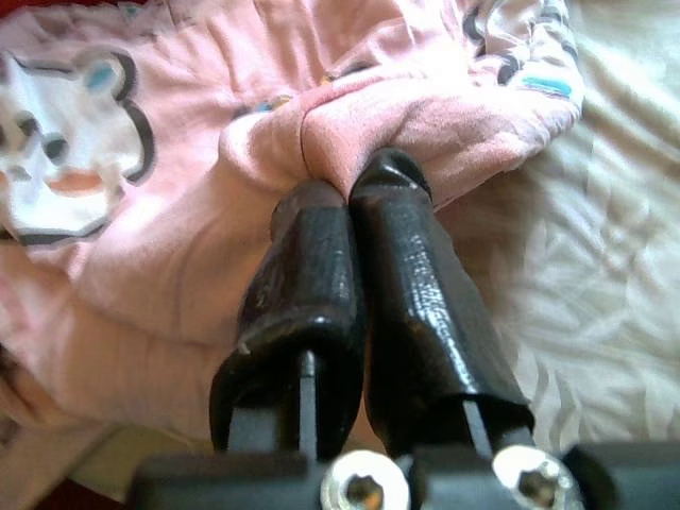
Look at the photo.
Operator: What's the z-distance of the spot at (23, 262) from the camera?
1. 25.6 centimeters
2. 12.3 centimeters
3. 5.9 centimeters
Robot: 1
Operator: Report the depth value at the spot at (622, 58).
1. 33.2 centimeters
2. 18.4 centimeters
Robot: 1
Operator: farther from camera: the spot at (651, 367) or the spot at (257, 66)?
1. the spot at (651, 367)
2. the spot at (257, 66)
Robot: 2
Operator: How far away from the viewer does the spot at (568, 243) sit?
1. 26.6 centimeters
2. 44.8 centimeters
Robot: 1
